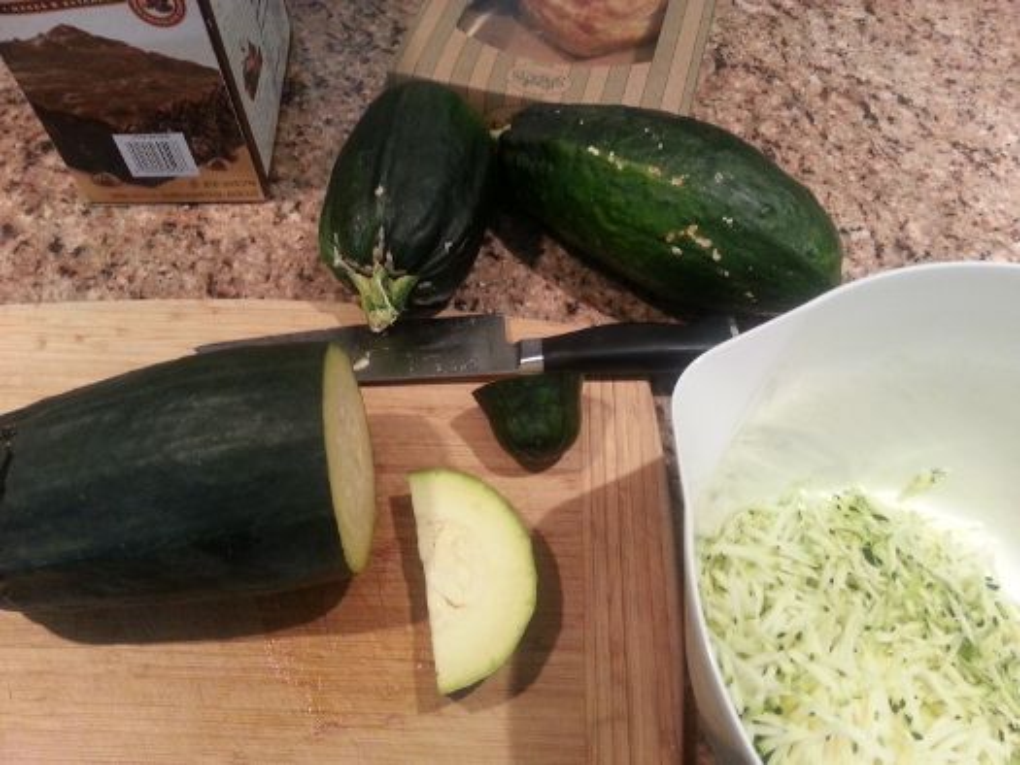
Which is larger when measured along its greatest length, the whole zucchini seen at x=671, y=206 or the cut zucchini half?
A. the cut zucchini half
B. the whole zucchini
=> B
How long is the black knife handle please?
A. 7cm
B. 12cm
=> B
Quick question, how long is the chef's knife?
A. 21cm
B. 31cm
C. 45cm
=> B
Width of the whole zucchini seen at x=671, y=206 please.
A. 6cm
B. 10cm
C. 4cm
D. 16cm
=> B
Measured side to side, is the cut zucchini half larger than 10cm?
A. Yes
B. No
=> B
